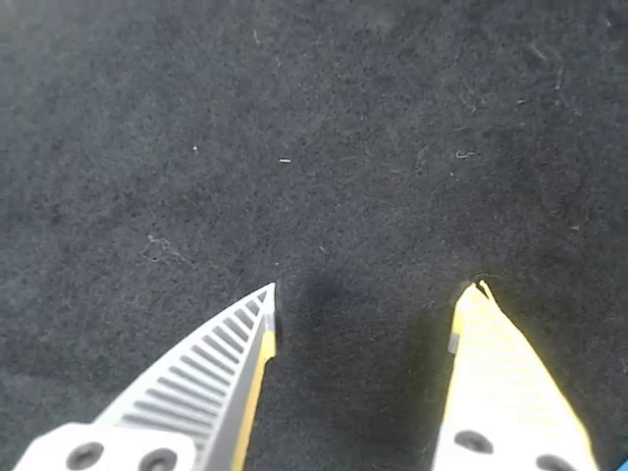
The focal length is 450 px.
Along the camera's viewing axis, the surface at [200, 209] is 0.142 meters out.
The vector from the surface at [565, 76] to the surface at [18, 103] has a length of 0.170 meters.
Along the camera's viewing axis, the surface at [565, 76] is 0.140 meters out.
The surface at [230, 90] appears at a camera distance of 0.138 meters.
